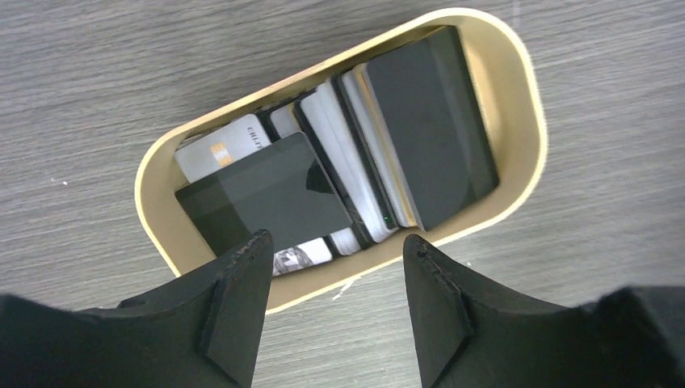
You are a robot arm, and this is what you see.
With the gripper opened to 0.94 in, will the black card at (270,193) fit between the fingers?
No

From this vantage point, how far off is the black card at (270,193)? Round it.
7 in

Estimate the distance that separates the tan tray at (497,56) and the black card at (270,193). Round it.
5 in

